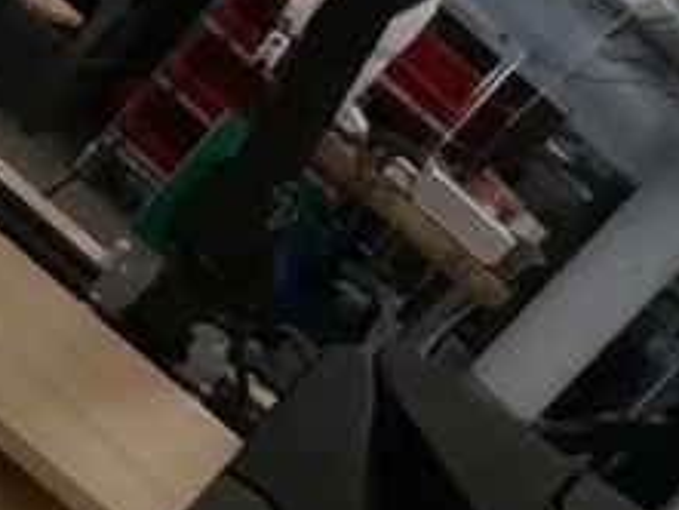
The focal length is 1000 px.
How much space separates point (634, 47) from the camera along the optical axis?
4557 millimetres

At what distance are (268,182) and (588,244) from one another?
4071 millimetres

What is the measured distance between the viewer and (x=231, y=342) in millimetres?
764

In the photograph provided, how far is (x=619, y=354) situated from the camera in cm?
465.2

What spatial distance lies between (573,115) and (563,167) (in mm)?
243

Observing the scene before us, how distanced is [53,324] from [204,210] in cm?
16.9

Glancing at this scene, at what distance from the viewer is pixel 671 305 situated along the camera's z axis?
4617 mm

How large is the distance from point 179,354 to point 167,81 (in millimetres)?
3098

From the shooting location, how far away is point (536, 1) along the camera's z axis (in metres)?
4.553

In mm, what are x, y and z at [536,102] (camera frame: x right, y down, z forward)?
(878, -687, 4528)

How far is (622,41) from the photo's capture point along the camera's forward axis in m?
4.553

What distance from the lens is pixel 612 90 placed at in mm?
4565

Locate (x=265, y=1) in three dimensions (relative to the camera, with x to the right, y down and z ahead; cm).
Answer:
(-28.0, -94.7, 368.5)

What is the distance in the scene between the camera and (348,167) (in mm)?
2598

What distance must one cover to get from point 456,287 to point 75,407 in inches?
83.80

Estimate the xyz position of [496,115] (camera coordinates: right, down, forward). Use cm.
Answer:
(69.7, -63.1, 451.4)

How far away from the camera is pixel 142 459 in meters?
0.538
